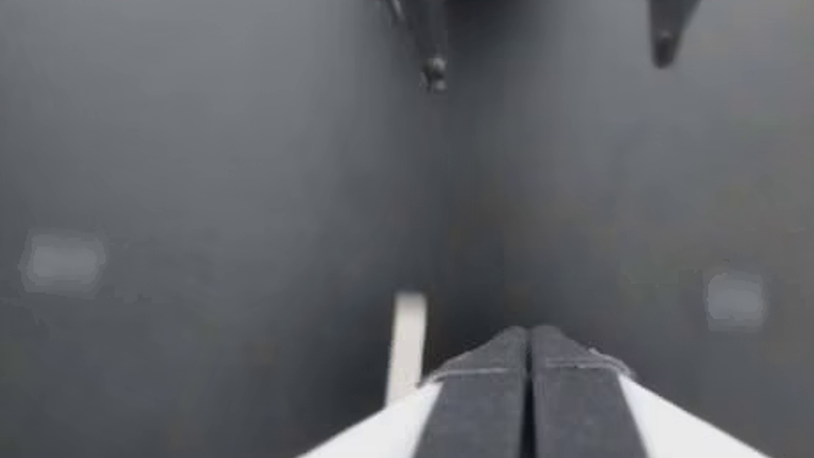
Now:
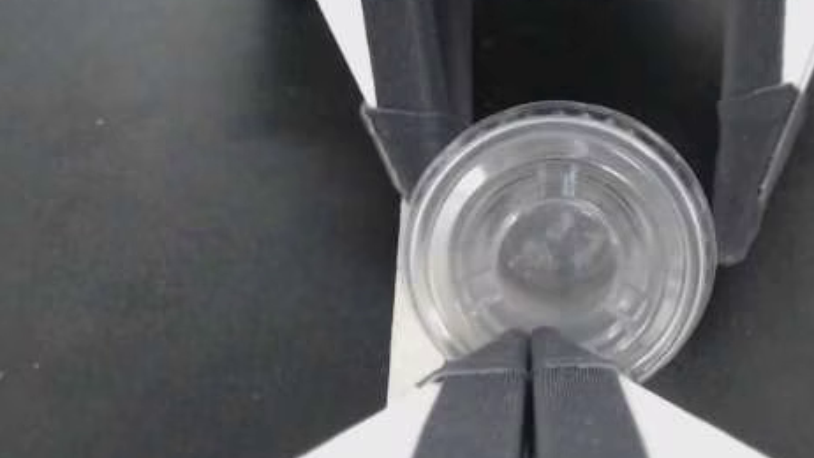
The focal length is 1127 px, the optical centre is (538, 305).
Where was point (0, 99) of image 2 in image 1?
[105, 439]
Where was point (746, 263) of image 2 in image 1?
out of view
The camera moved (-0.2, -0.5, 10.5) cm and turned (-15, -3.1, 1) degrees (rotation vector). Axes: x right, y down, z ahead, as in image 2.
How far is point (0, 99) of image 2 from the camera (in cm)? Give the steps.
In image 1: (105, 439)
Lens distortion: small
Corrected for the turn = (105, 439) rotated by (15, 3.1, -1) degrees = (173, 149)
Disparity in x = 173 − 0 = 173 px
Pixels from centre = 173 − 538 = -365 px
Depth = (focal length × move right − pixels from centre × move ahead) / disparity = (1127 × (-0.2) − (-365) × 10.5) / 173 = (-225.4 − (-3832.5)) / 173 = 3607.1 / 173 = 20.9 cm
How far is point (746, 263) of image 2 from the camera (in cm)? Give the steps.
In image 1: out of view, so can't triangulate
Estimated depth ≈ 19.8 cm
